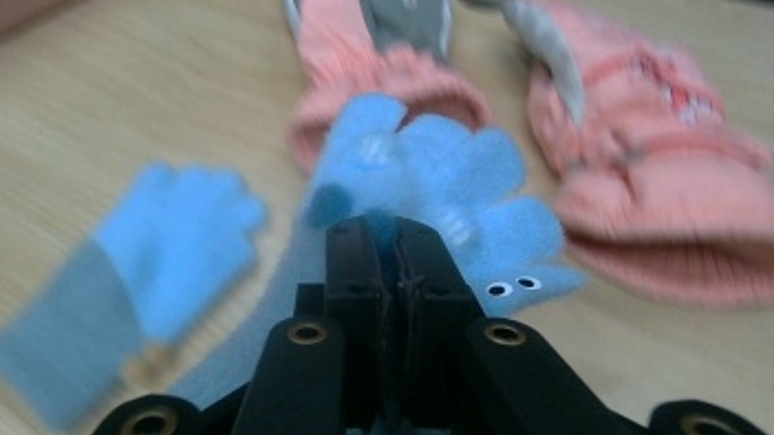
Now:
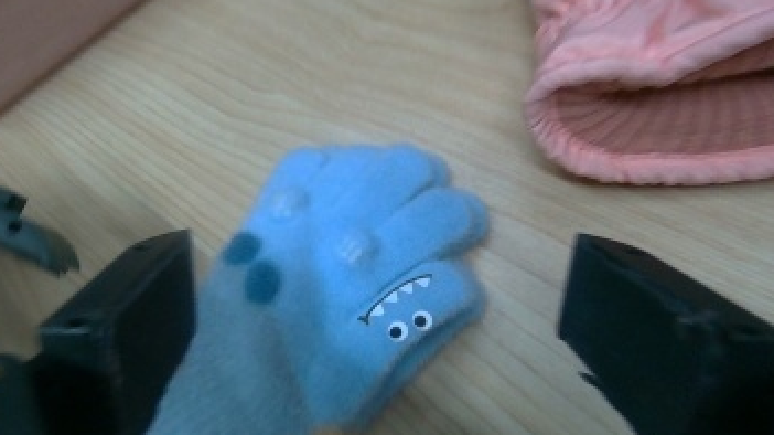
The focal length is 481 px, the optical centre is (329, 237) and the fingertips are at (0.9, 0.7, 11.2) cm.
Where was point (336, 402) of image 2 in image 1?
[159, 327]
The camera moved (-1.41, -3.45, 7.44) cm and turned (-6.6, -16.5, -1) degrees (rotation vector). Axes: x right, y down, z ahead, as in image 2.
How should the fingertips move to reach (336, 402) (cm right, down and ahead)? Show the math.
Match in image 1: (159, 327)
Lens distortion: small
Corrected for the turn = (159, 327) rotated by (6.6, 16.5, 1) degrees = (305, 265)
Disparity in y = 265 - 402 = -137 px
Pixels from centre = 265 - 237 = 28 px
Depth = (focal length * move down - pixels from centre * move ahead) / disparity = (481 * (-3.45) - 28 * 7.44) / (-137) = (-1659.45 - 208.32) / (-137) = -1867.77 / (-137) = 13.6 cm
Right of the camera = (x - centre x) * depth / focal length = (336 - 329) * 13.6 / 481 = 0.2 cm
Down from the camera = (y - centre y) * depth / focal length = (402 - 237) * 13.6 / 481 = 4.7 cm
From the fingertips = (right, down, depth) - fingertips = (0.2, 4.7, 13.6) - (0.9, 0.7, 11.2) = (-0.7, 4.0, 2.4) cm
Between the fingers? no
